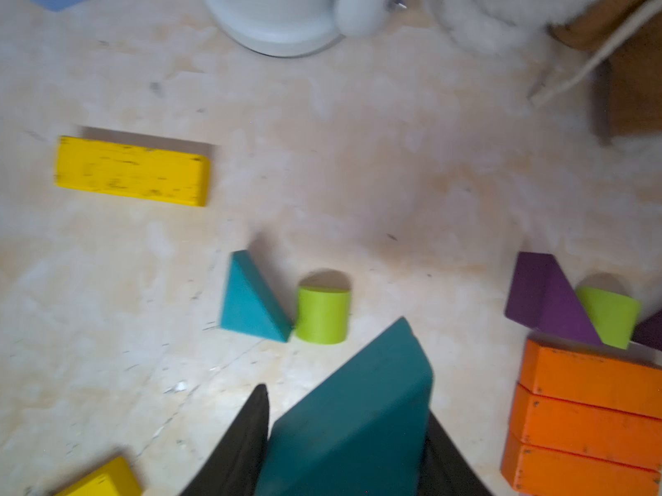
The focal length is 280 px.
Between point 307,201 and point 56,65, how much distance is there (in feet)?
0.629

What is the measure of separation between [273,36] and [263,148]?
6.1 centimetres

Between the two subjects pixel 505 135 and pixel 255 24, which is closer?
pixel 255 24

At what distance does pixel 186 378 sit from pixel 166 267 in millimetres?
72

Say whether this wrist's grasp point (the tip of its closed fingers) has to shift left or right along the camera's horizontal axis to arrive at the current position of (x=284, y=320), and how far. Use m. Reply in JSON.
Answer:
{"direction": "left", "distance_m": 0.028}

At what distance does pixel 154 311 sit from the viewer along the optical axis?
0.186 meters

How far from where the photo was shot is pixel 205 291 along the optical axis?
0.187 m

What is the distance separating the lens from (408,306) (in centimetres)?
19.2

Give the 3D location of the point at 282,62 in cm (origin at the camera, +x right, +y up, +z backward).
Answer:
(-3.3, 11.8, -18.7)

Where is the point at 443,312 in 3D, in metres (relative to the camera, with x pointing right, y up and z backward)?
(0.076, -0.041, -0.193)

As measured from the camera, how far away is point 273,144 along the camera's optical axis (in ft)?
0.617

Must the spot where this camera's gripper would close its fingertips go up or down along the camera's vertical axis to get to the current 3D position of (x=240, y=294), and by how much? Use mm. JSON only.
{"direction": "up", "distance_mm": 25}

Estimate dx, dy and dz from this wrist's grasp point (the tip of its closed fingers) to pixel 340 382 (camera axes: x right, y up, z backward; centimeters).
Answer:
(0.6, 0.9, 0.5)

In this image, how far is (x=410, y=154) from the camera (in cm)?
19.2

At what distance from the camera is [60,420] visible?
184mm

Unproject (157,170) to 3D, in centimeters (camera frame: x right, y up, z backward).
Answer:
(-11.0, 4.6, -17.2)

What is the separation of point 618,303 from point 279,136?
0.785ft

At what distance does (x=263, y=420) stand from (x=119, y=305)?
0.159m

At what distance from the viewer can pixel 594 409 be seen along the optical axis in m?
0.182

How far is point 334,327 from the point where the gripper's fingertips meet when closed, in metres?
0.079

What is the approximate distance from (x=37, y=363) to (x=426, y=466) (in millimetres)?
252

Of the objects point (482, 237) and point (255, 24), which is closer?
point (255, 24)

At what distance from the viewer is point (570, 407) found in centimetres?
18.2

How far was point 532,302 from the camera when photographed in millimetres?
174
